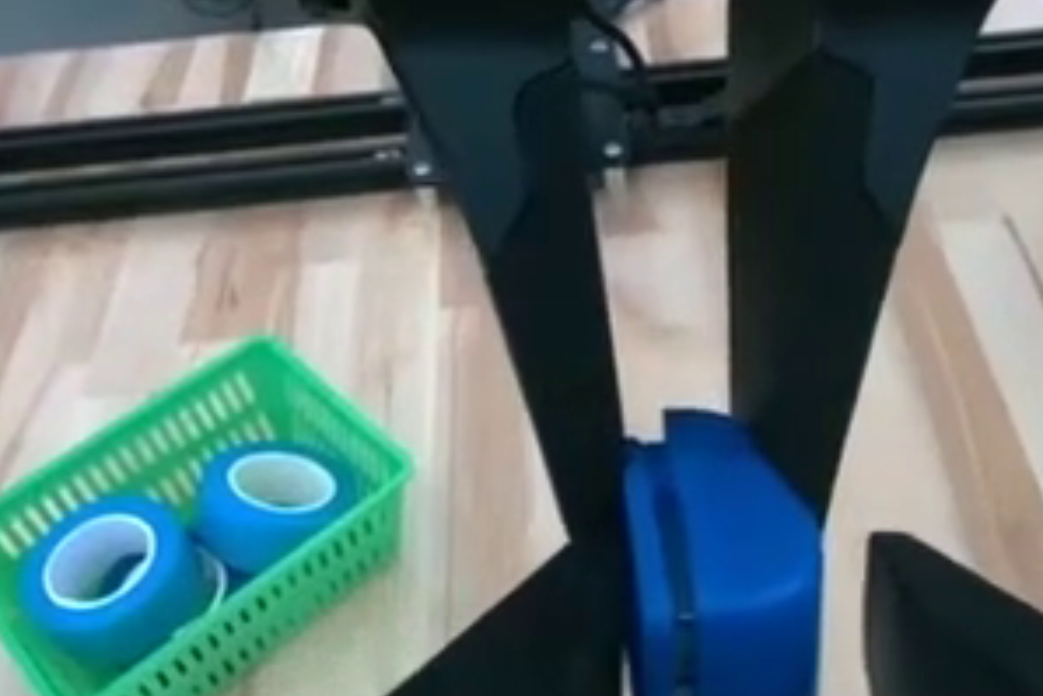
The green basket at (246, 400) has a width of 0.151 metres.
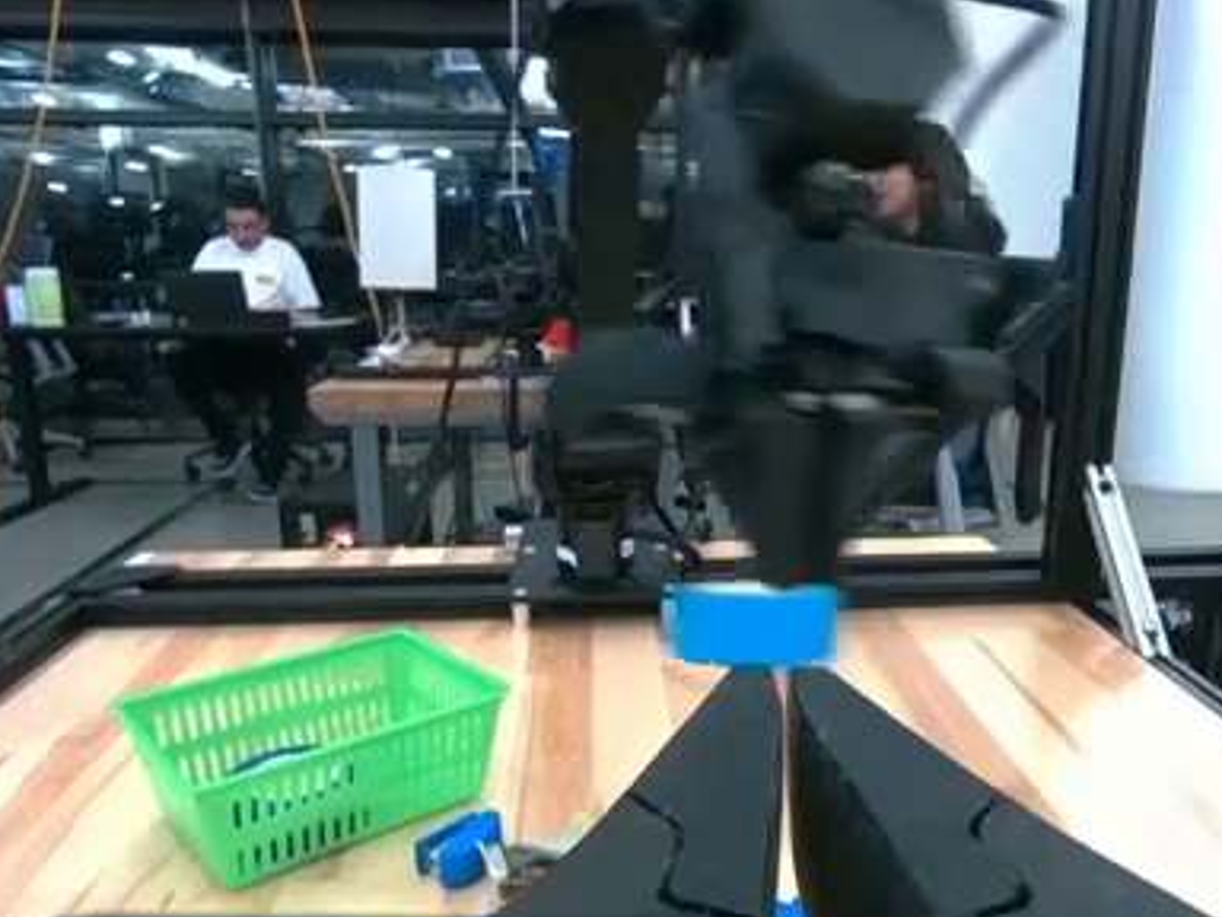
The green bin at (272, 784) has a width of 0.154 metres.
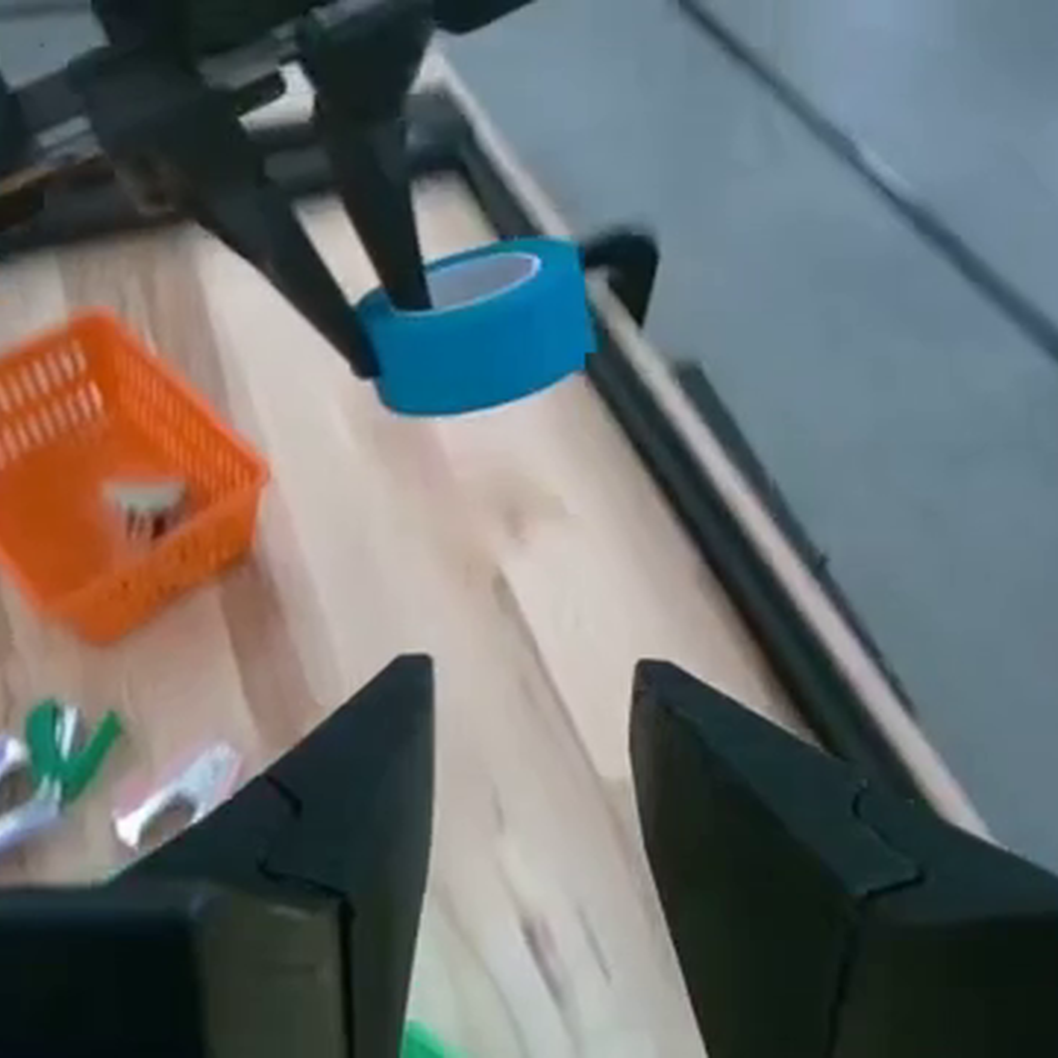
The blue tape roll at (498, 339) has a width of 0.053 metres.
